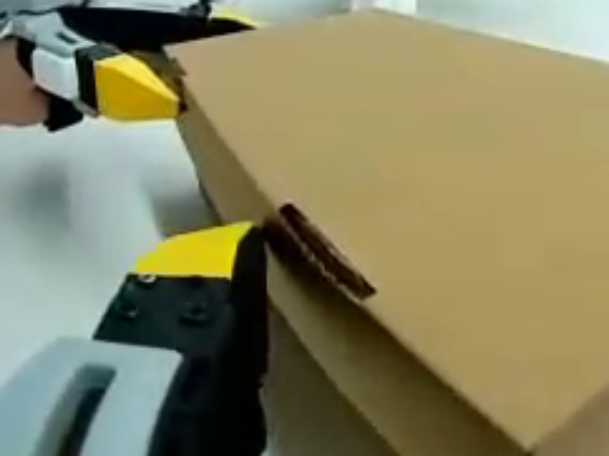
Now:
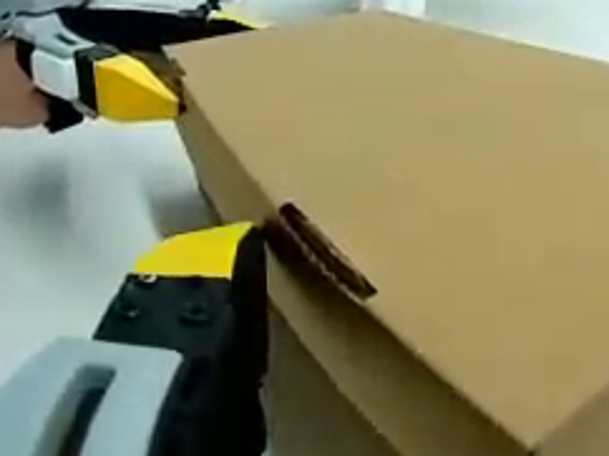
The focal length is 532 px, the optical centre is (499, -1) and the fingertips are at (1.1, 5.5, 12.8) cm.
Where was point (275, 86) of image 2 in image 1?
[273, 86]
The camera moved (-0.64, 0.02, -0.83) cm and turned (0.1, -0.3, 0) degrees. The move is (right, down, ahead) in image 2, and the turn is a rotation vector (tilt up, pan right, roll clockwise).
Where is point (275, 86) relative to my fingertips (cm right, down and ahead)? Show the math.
Same point in image 1: (273, 86)
Lens distortion: too large to triangulate
Depth: about 19.8 cm
Right of the camera: about -9.0 cm
Down from the camera: about 3.5 cm
From the fingertips = (right, down, depth) - fingertips = (-9.0, 3.5, 19.8) - (1.1, 5.5, 12.8) = (-10.1, -2.0, 7.0) cm
Between the fingers? no
